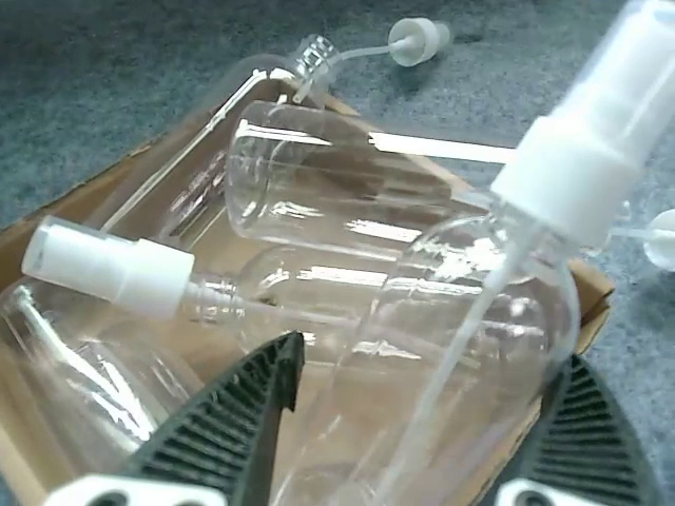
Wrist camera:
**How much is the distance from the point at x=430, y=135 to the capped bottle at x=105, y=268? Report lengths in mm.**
Close to 166 mm.

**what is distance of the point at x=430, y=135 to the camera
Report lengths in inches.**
Maybe 9.5 in.

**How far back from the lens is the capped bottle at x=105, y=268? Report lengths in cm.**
It's 13.5 cm away.

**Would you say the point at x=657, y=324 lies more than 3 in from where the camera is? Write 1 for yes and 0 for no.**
1

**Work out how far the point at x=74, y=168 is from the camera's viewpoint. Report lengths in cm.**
It's roughly 22.6 cm from the lens.

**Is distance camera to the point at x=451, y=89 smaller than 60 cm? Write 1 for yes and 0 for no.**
1

